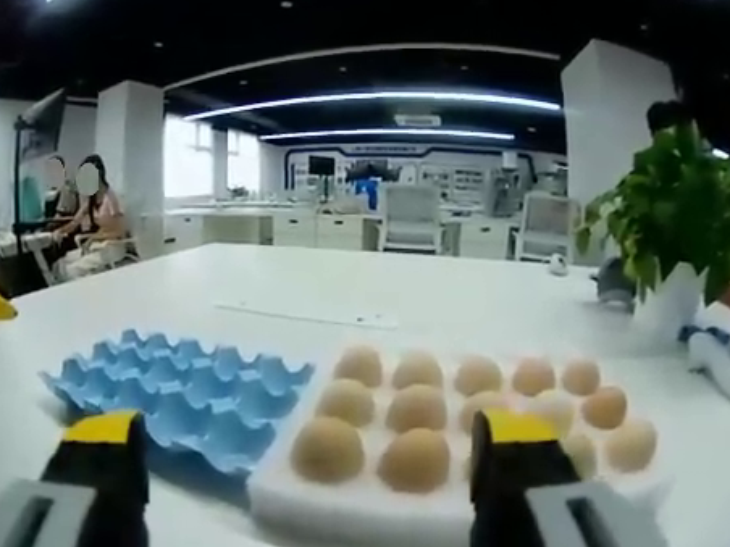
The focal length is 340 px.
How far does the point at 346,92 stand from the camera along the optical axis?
4631 mm

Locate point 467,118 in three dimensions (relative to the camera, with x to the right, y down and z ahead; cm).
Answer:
(189.1, -266.7, 534.1)

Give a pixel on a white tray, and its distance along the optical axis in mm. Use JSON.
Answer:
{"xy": [354, 513], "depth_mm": 146}

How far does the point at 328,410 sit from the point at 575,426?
186 mm

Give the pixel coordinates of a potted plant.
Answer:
[677,223]

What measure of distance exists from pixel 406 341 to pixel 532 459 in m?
0.37

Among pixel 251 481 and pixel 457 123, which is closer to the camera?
pixel 251 481

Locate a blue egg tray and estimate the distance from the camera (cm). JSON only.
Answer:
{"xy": [183, 400], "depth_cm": 21.9}

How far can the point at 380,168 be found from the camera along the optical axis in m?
5.83

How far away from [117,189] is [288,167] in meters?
3.56

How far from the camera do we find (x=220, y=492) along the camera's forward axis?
6.86 inches

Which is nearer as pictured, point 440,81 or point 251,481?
point 251,481

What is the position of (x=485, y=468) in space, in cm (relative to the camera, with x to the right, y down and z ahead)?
(3.6, 5.5, 8.1)

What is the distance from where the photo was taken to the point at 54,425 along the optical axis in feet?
0.58

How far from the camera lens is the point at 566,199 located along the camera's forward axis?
2.48 metres

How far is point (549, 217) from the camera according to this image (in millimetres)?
2503

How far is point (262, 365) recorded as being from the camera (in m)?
0.30

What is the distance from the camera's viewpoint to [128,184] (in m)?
3.37

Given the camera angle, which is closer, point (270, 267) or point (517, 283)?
point (517, 283)

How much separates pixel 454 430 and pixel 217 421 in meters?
0.17
